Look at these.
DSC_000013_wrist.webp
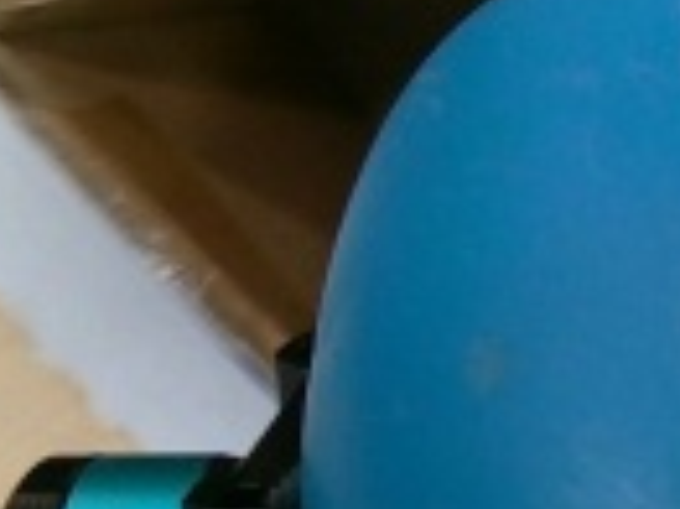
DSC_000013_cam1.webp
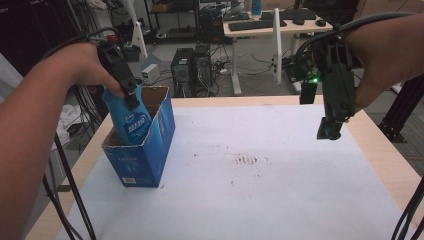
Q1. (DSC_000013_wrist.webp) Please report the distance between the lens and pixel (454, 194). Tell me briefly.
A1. Estimated at 7.9 centimetres.

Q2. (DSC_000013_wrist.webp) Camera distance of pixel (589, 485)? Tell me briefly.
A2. Close to 6.5 centimetres.

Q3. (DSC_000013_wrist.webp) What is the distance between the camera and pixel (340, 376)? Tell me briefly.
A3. 8.0 centimetres.

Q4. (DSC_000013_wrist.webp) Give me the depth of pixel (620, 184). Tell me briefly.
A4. I'd estimate 7.4 centimetres.

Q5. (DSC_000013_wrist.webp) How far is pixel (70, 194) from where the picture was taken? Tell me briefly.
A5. It's roughly 35.6 centimetres from the lens.

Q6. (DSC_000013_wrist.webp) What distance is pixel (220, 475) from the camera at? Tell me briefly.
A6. 8.9 centimetres, roughly.

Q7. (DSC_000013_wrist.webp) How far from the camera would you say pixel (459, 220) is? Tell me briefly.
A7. Estimated at 7.8 centimetres.

